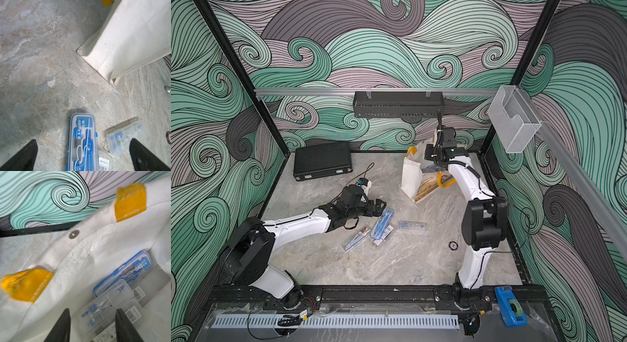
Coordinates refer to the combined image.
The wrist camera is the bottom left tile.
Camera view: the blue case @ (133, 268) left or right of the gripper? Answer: right
